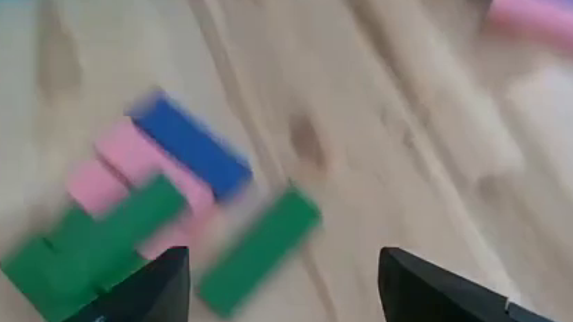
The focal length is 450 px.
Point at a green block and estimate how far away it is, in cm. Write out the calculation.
Location: (289, 220)
Edge pixels: (207, 305), (307, 199)
Apparent size = sqrt((307 - 207)**2 + (305 - 199)**2) = 146 px
Physical size ~ 7.3 cm
Depth = focal length * physical size / apparent size = 450 * 7.3 / 146 = 22.5 cm
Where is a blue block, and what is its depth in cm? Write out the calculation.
Location: (176, 130)
Edge pixels: (178, 160), (206, 128)
Apparent size = sqrt((206 - 178)**2 + (160 - 128)**2) = 43 px
Physical size ~ 2.5 cm
Depth = focal length * physical size / apparent size = 450 * 2.5 / 43 = 26.2 cm
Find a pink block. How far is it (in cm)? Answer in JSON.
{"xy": [528, 10], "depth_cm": 27.2}
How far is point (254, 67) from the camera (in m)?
0.286
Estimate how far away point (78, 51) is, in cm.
30.1
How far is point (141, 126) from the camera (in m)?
0.254
